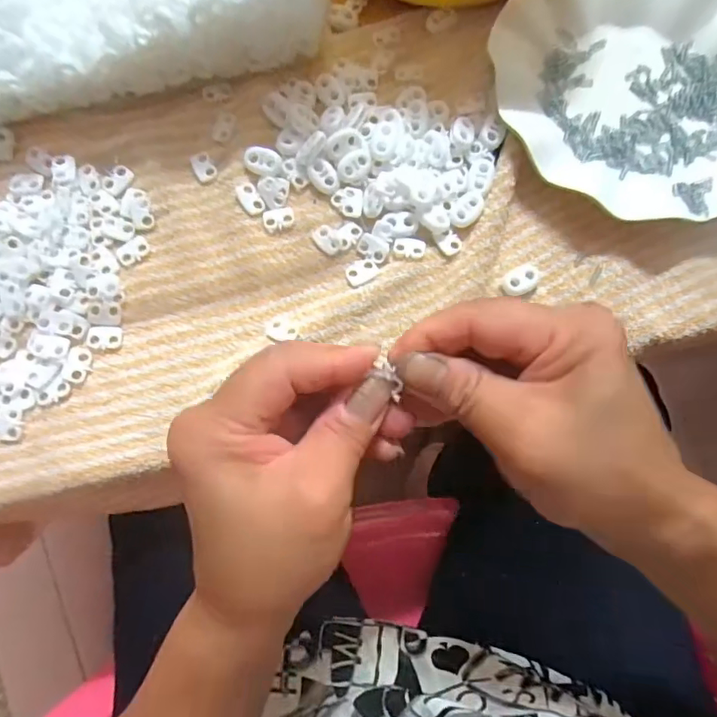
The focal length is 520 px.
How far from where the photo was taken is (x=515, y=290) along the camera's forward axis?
0.300 metres

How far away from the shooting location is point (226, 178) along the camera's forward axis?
314 millimetres

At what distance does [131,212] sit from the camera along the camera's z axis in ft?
1.005

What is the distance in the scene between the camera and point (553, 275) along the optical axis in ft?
1.014

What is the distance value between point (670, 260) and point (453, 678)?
0.889 feet

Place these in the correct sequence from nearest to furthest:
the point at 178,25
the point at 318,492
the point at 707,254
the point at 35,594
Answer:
the point at 318,492
the point at 178,25
the point at 707,254
the point at 35,594

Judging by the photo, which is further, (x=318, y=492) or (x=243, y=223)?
(x=243, y=223)

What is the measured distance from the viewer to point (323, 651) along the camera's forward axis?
1.015 ft

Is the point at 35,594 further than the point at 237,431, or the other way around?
the point at 35,594

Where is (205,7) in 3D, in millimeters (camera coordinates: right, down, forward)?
(-77, -178, 264)

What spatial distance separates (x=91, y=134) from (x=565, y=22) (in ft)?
1.000

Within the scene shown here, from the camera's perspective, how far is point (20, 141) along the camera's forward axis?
1.019ft

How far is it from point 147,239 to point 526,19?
0.878 feet

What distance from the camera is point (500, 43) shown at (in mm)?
313

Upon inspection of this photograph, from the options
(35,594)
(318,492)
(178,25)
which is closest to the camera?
(318,492)

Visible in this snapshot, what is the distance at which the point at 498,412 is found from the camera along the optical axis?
0.180 meters

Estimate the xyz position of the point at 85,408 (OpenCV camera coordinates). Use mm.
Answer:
(-149, 27, 285)

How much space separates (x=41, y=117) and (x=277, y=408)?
0.260m

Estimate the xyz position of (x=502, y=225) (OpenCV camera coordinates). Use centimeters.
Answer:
(8.5, -7.8, 30.8)

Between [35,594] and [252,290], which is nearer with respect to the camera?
[252,290]

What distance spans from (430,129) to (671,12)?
183mm

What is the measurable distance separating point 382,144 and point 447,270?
8.3 centimetres

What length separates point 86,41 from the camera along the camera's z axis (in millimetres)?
288
